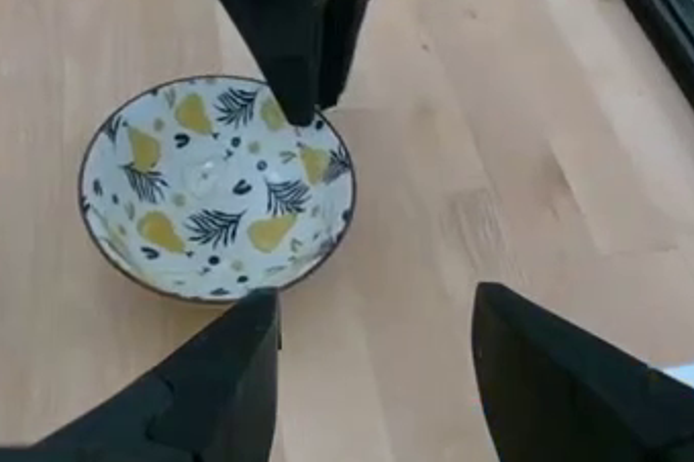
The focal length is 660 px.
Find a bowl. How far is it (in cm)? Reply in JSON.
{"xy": [215, 185], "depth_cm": 32.9}
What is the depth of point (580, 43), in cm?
44.9
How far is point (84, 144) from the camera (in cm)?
35.6
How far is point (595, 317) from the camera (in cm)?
33.3
